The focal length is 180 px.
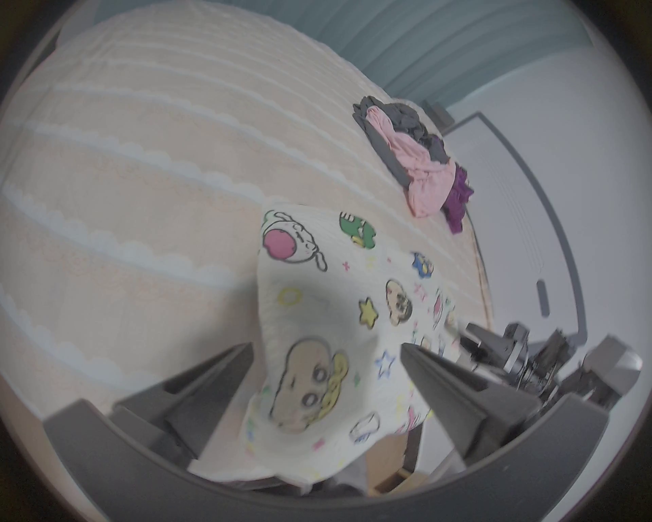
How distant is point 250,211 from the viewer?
13.4 centimetres

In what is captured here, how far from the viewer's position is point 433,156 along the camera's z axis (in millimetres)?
365

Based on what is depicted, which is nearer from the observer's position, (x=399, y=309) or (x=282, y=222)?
(x=282, y=222)

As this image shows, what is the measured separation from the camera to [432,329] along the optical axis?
0.617ft

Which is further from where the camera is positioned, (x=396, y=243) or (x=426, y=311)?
(x=396, y=243)

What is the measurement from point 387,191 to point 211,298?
29.9cm

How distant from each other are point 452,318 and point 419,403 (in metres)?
0.165

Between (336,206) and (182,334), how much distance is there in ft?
0.604

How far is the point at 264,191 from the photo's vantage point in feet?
0.482

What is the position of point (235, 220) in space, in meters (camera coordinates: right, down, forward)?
(-0.070, -0.032, 0.125)

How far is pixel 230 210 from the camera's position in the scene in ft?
0.408

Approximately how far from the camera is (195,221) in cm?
10.7

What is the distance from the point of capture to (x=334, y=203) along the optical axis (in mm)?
196

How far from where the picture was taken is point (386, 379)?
4.76 inches

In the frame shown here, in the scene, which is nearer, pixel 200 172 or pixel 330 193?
pixel 200 172

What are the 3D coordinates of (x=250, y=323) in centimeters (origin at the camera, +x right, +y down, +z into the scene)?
(-5.2, 4.2, 11.2)

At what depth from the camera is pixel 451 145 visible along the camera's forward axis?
909 mm

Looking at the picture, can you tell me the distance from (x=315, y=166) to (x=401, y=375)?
0.237 m

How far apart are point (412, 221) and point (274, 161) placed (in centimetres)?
26.6

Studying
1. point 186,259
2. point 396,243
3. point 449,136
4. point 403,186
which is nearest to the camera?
point 186,259

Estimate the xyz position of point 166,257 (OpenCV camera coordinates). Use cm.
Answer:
(-10.2, -0.3, 9.0)

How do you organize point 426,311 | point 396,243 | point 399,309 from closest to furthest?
point 399,309, point 426,311, point 396,243

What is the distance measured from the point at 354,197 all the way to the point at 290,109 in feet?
0.527
